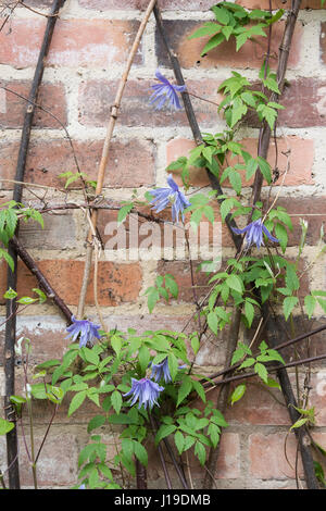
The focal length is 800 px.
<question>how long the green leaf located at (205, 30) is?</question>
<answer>About 50 mm.</answer>
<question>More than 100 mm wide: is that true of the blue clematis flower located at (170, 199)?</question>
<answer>No.</answer>
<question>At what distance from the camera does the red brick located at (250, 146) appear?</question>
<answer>About 1218 mm.</answer>
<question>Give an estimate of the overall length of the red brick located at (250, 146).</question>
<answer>About 222 mm.</answer>
